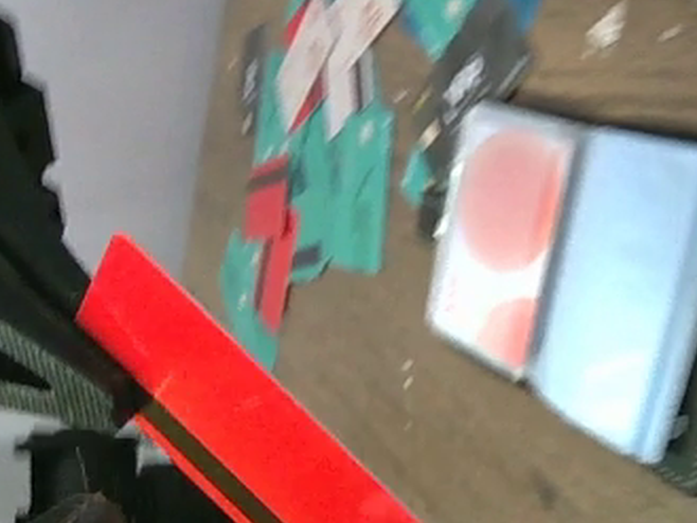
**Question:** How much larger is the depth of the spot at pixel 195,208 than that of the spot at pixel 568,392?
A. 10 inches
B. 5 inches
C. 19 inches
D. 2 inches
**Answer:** C.

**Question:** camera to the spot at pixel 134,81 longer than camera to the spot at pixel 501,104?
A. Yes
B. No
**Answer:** A.

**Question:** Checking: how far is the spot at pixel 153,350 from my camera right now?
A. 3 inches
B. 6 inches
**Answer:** B.

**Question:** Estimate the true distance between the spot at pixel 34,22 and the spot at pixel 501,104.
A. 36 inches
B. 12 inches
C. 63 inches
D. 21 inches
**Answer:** D.

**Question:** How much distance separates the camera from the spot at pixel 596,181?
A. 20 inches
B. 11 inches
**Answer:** B.

